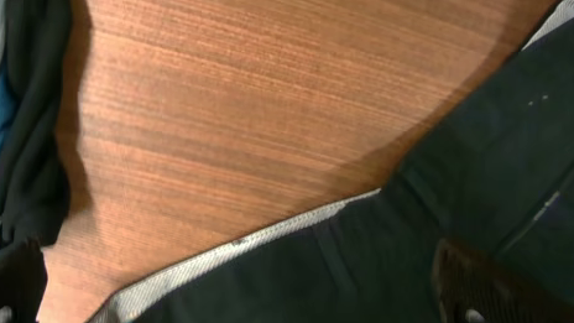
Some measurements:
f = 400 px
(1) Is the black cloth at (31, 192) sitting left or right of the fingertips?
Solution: left
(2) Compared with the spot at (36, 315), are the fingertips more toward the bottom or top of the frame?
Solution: top
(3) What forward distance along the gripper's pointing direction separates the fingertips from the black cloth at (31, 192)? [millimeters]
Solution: 112
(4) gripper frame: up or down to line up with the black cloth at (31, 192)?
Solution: down
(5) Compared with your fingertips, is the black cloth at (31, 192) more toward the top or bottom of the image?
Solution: top
